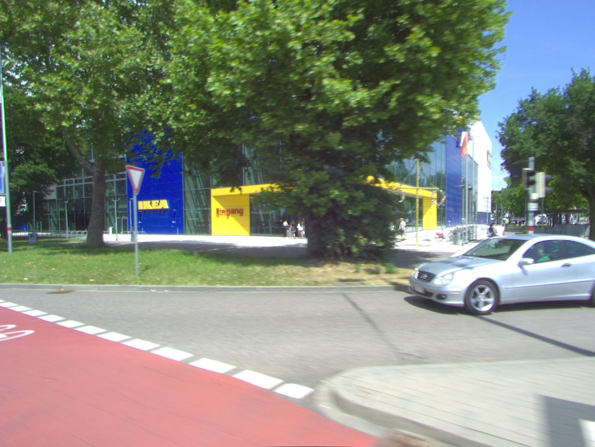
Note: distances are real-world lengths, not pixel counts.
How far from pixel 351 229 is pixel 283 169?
301cm

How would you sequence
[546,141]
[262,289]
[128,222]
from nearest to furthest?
1. [262,289]
2. [546,141]
3. [128,222]

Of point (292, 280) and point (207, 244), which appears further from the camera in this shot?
point (207, 244)

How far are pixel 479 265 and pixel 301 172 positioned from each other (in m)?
5.83

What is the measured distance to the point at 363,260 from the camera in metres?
12.7

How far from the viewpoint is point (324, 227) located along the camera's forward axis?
40.9 feet

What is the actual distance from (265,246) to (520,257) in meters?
22.3

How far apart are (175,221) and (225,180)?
3226cm

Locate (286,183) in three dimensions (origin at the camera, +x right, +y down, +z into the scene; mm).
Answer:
(-356, -1228, 11642)

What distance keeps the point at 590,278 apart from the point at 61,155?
48947mm

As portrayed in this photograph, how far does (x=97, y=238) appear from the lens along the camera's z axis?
21405 millimetres

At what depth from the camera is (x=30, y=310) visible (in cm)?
693

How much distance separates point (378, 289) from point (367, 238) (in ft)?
12.1

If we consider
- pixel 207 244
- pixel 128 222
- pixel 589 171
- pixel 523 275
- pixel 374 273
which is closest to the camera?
pixel 523 275

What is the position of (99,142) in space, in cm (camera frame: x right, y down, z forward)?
(-824, -326, 1555)

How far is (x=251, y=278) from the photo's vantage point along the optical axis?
9.80m

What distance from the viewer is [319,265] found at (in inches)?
462

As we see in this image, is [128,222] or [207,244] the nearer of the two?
[207,244]

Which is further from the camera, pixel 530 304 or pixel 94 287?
pixel 94 287

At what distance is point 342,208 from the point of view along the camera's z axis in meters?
12.3

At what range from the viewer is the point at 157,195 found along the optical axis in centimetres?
4691

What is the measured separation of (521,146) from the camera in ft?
76.1

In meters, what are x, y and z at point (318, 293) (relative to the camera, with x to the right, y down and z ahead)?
(0.52, 1.61, 8.71)
